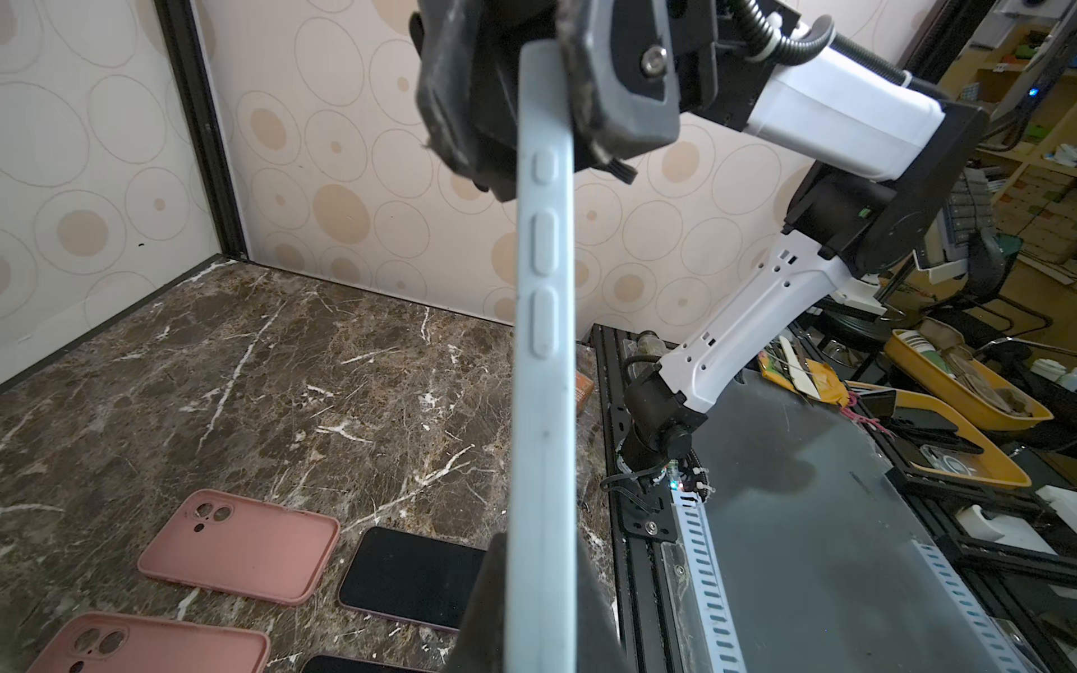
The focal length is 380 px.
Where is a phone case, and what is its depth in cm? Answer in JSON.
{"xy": [241, 545], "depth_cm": 35.9}
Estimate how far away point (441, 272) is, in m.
0.748
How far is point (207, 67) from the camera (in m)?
0.583
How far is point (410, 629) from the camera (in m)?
0.341
